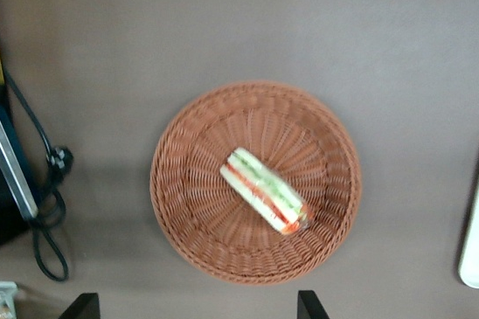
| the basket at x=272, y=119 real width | 0.292 m |
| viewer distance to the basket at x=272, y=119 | 0.491 m |
